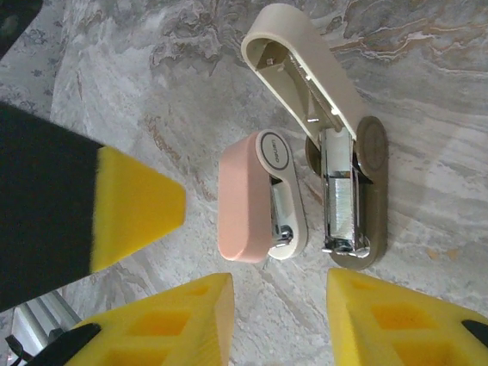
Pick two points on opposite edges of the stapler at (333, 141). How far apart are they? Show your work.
Real size ≈ 10.6 cm
Edge pixels: (277, 4), (380, 254)
Size in pixels = √((380 − 277)² + (254 − 4)²) = 270 px
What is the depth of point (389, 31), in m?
0.153
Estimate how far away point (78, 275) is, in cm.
8.8
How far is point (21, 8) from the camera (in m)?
0.136
